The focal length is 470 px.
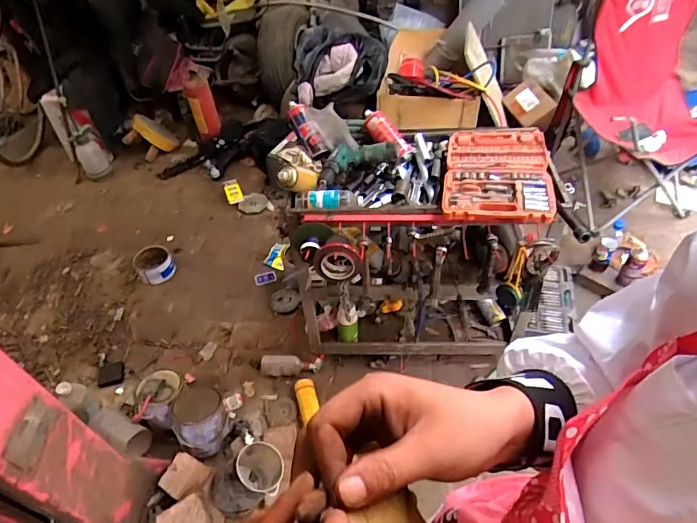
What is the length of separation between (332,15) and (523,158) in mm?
1604

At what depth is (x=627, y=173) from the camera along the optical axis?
218.4 centimetres

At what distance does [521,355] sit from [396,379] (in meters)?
0.153

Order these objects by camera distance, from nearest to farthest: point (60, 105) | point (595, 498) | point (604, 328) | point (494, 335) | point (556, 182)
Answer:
point (595, 498) < point (604, 328) < point (556, 182) < point (494, 335) < point (60, 105)

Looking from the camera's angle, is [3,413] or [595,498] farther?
[3,413]

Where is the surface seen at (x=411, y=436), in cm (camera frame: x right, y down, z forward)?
(3.4, 9.6, 25.9)

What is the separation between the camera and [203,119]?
7.777 ft

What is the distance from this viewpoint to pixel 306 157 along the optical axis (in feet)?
4.198

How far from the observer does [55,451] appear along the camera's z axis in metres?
0.991

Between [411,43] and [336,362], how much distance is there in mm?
1910

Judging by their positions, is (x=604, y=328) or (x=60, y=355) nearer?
(x=604, y=328)

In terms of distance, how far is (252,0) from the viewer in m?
2.270

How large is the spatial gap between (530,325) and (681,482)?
147.9cm

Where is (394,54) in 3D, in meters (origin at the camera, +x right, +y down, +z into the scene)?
(0.250, -1.133, 2.590)

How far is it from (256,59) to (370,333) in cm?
161.5

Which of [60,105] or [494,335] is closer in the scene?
[494,335]

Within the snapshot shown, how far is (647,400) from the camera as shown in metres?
0.260

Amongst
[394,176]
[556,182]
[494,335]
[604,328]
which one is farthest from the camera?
[494,335]

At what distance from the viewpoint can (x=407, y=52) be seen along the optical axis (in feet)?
8.719

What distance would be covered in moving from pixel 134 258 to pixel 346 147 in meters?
1.232

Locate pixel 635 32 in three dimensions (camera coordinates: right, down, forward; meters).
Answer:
(1.072, -0.854, 1.783)

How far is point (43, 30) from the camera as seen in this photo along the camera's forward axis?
208.4cm

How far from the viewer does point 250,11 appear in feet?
7.506
